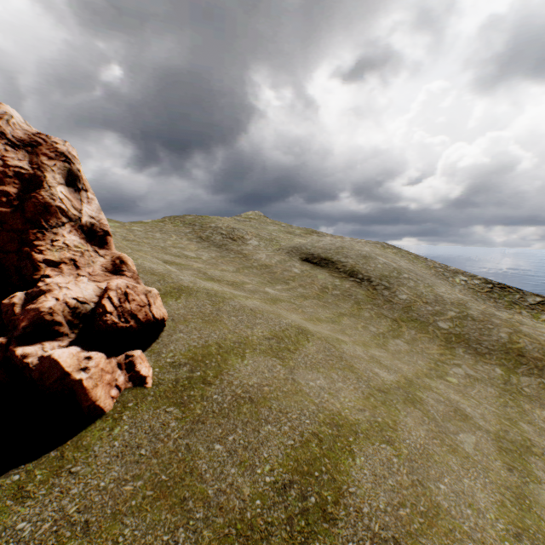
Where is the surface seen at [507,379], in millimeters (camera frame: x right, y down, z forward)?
(12719, 5794, 14773)

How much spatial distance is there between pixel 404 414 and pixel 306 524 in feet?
15.3

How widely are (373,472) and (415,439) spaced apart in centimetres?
209

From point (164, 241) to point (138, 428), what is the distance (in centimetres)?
2404

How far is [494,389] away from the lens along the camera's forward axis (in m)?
13.5

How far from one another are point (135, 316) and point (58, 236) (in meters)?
3.64

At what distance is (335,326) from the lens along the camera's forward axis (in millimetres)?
16375

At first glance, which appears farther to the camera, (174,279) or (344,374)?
(174,279)

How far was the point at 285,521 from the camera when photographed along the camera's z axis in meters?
4.00

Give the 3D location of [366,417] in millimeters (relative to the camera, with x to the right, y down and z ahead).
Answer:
(2205, 3403, 6387)

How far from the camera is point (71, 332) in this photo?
579 centimetres

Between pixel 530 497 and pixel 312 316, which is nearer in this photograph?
pixel 530 497

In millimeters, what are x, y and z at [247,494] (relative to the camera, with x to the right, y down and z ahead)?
(-386, 3406, 4184)

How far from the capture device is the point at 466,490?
550cm

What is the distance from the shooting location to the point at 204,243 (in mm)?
28547

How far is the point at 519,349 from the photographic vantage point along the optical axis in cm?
1670

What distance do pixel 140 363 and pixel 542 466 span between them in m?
12.0

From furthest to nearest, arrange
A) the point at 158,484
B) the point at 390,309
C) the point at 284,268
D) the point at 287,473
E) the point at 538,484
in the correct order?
the point at 284,268, the point at 390,309, the point at 538,484, the point at 287,473, the point at 158,484

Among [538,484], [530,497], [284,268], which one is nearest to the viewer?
[530,497]

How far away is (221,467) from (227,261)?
20.8 meters

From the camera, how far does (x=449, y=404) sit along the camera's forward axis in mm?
9984

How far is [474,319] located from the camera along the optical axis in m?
19.5
